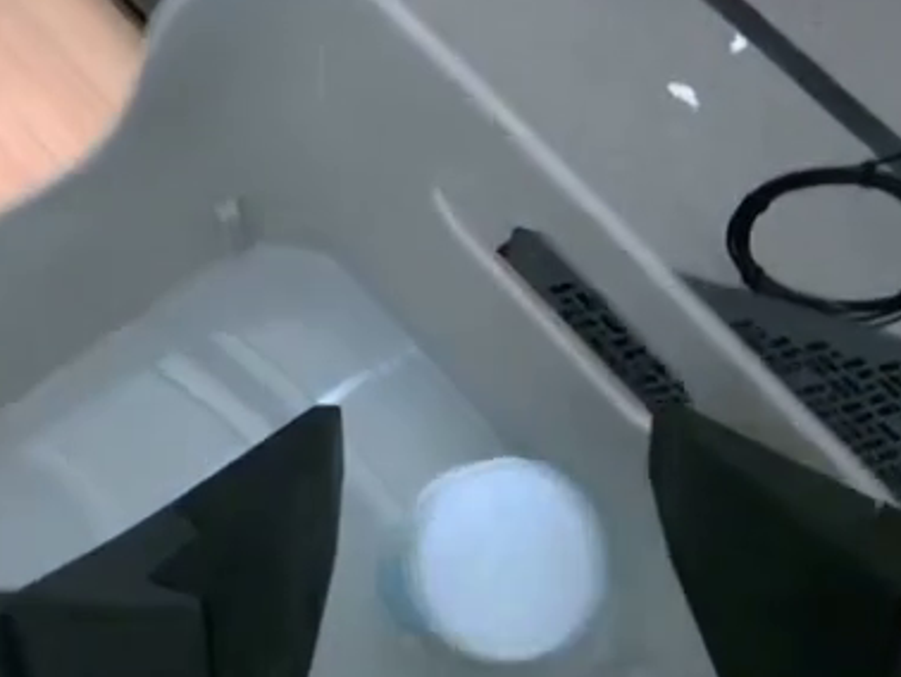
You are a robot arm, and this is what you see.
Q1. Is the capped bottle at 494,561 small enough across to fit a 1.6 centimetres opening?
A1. no

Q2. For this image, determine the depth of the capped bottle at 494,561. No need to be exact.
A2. roughly 10 centimetres

